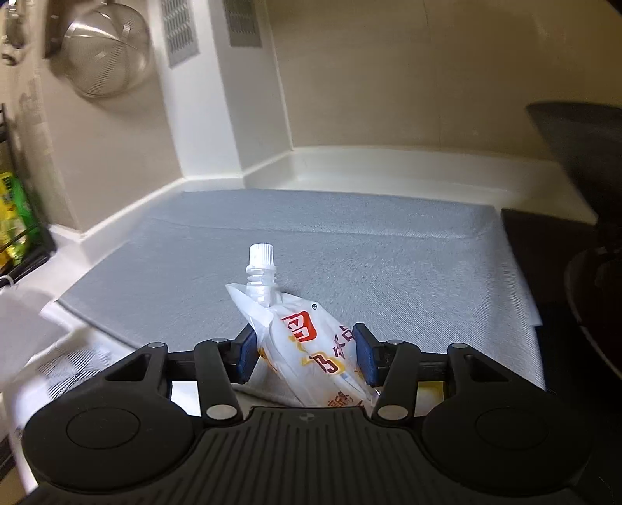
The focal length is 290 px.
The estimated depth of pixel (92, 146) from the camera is 13.2 inches.
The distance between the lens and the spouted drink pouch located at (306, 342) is 4.8 inches.
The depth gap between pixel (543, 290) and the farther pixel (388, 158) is 10.6 inches.
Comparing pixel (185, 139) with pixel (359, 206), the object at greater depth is pixel (185, 139).
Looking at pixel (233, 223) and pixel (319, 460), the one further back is pixel (233, 223).
